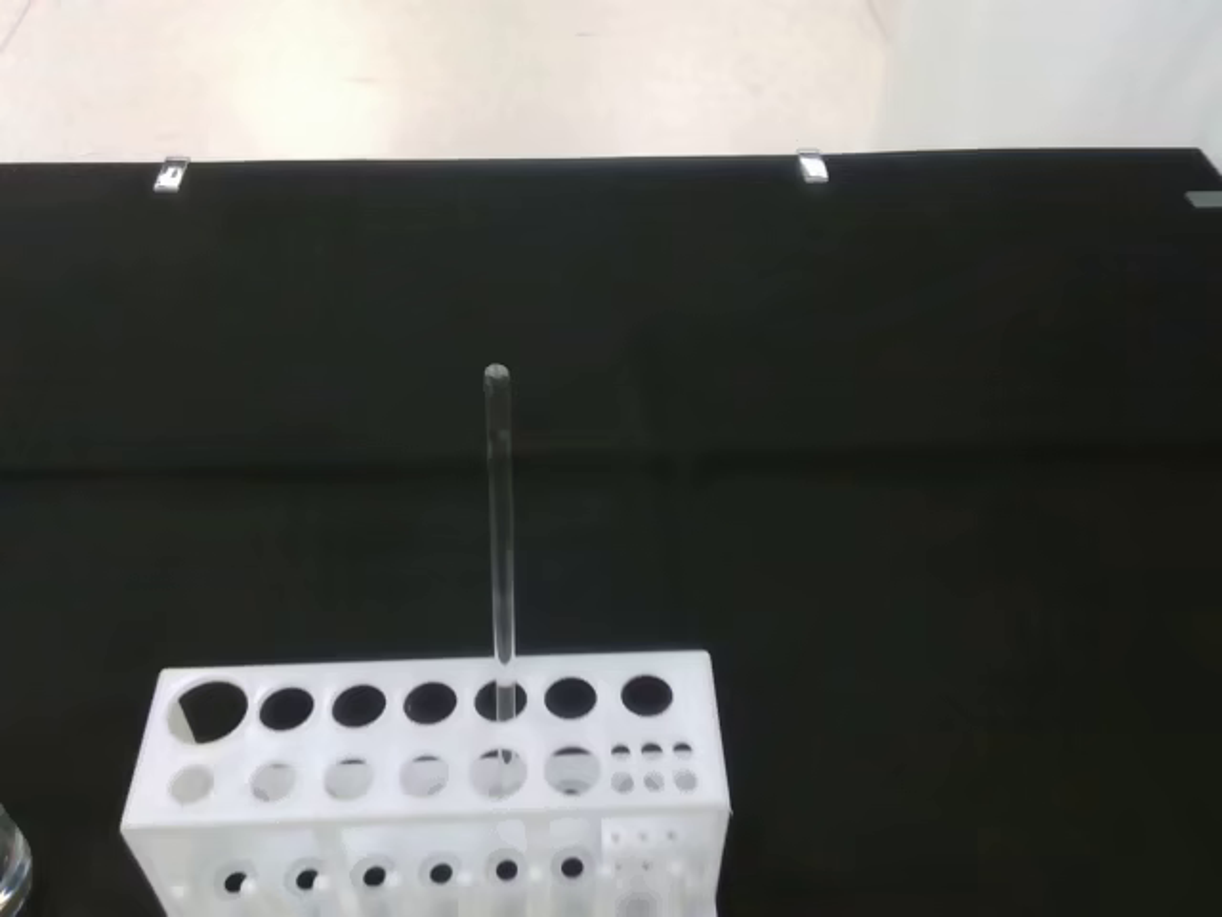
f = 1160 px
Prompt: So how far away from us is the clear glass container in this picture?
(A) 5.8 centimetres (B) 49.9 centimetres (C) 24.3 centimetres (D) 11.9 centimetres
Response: (B) 49.9 centimetres

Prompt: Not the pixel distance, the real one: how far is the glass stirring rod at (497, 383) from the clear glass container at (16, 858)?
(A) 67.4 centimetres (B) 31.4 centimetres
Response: (B) 31.4 centimetres

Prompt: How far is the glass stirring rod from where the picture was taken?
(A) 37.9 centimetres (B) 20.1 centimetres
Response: (A) 37.9 centimetres

